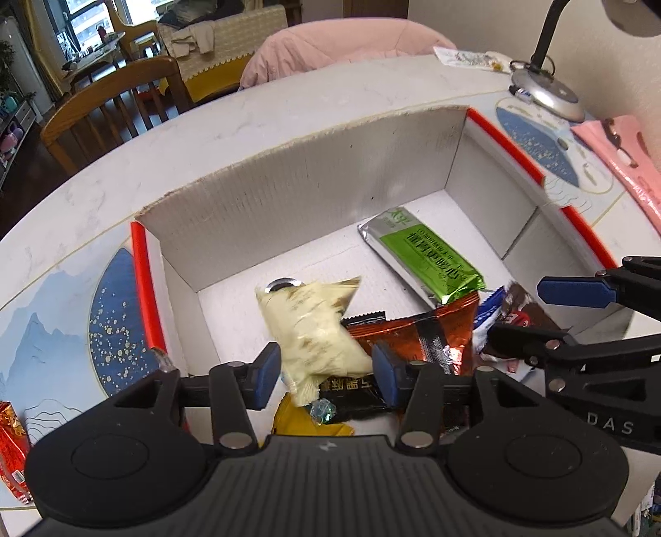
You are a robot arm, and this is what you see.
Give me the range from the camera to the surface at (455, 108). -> 0.215 m
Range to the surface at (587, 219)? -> 0.291 m
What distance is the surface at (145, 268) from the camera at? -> 0.156 m
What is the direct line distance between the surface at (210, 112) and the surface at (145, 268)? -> 0.361 m
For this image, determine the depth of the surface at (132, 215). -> 0.316 m
